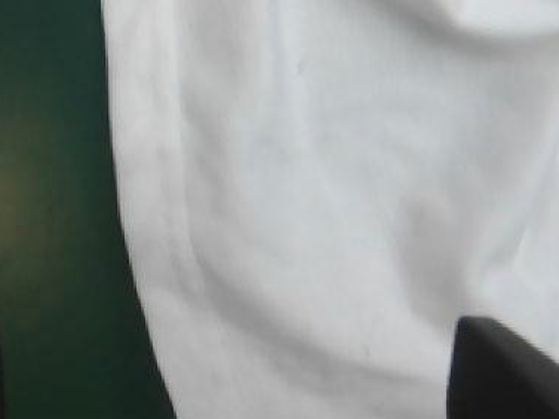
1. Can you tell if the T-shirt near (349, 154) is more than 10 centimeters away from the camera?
yes
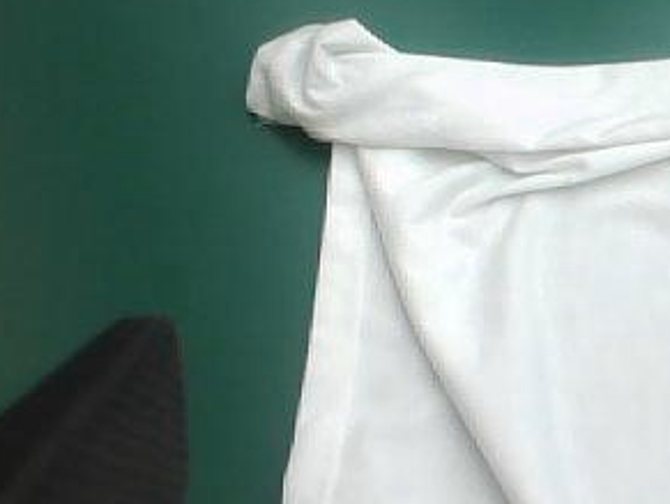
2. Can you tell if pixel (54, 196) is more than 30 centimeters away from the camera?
yes
